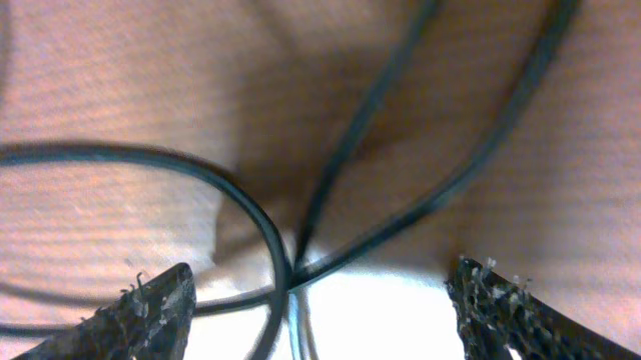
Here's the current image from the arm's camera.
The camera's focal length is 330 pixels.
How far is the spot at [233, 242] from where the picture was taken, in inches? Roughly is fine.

Around 4 in.

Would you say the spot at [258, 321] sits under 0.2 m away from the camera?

yes

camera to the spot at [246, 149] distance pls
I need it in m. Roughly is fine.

Close to 0.10 m.

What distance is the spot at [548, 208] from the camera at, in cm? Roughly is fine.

9 cm or so.

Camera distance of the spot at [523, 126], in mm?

The depth is 87 mm.

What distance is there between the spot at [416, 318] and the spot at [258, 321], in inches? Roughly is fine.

Estimated: 2 in.

